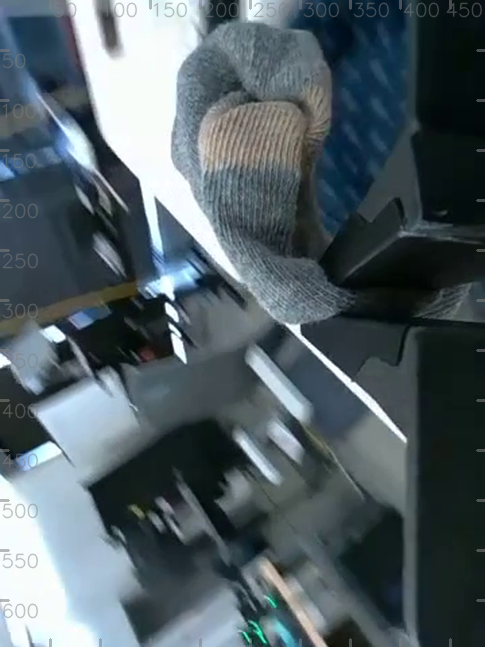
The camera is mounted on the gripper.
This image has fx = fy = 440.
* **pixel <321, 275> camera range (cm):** 8.8
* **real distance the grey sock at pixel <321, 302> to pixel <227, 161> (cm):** 4.5
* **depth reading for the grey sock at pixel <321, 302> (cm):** 8.4
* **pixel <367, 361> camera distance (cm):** 6.9
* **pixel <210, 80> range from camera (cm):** 12.2
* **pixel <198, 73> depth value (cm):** 12.2
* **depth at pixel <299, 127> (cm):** 11.0
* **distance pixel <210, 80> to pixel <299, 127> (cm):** 3.1
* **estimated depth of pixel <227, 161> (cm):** 10.6
